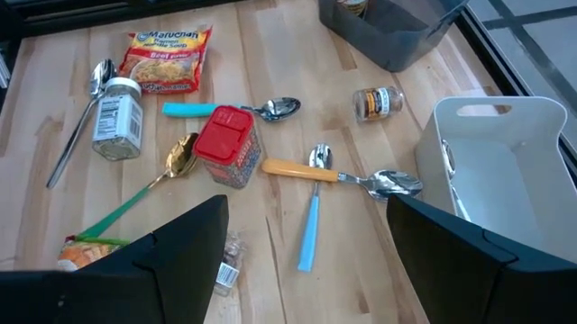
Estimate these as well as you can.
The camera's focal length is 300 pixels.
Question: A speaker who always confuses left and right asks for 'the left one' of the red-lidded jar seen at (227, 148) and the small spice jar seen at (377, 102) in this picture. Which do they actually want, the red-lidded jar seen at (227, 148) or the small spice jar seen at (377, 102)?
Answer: the small spice jar

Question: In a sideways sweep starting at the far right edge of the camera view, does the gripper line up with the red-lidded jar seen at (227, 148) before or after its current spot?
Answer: after

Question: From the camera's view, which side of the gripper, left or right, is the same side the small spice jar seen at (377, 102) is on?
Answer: right

